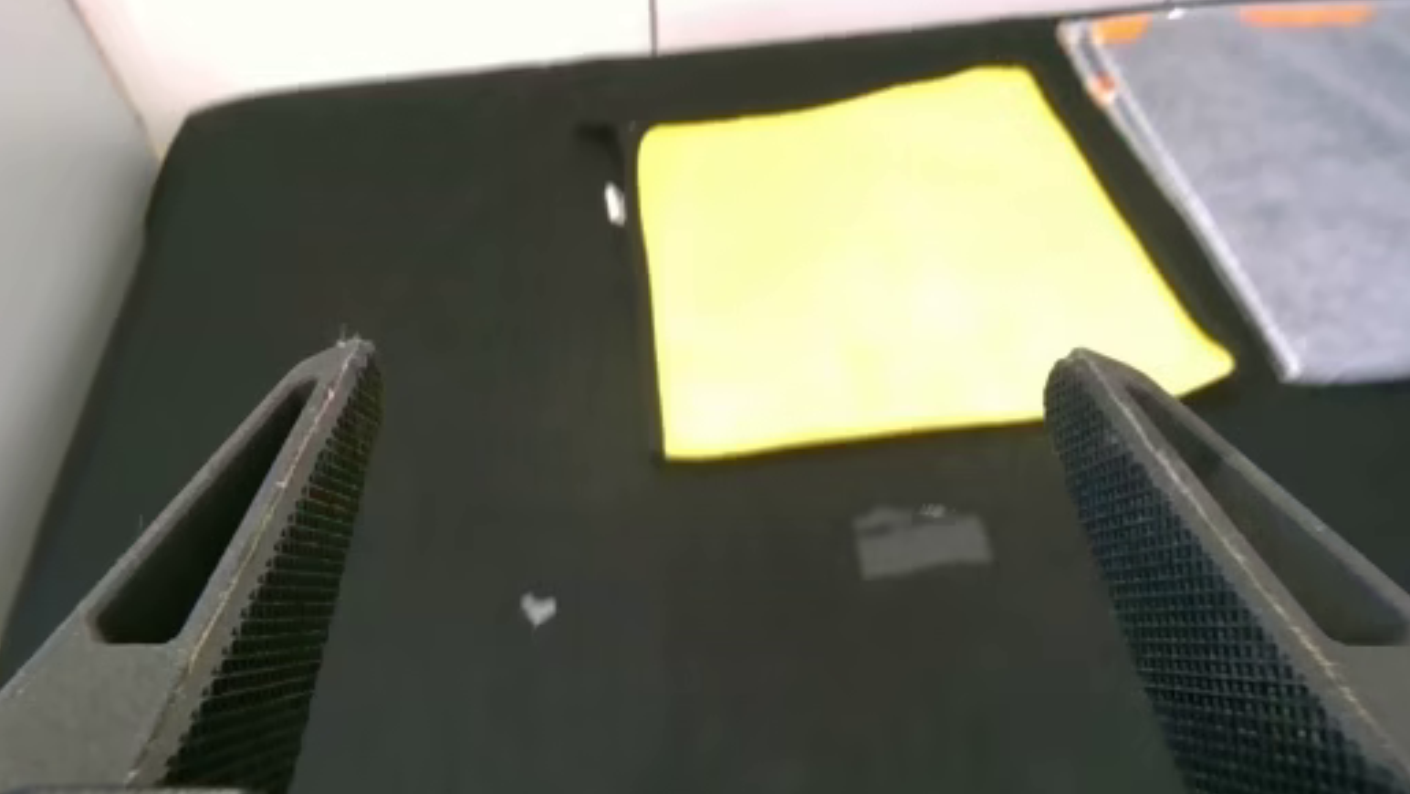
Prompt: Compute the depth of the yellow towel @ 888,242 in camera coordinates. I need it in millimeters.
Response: 519mm

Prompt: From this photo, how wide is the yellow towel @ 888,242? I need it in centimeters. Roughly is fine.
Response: 28cm

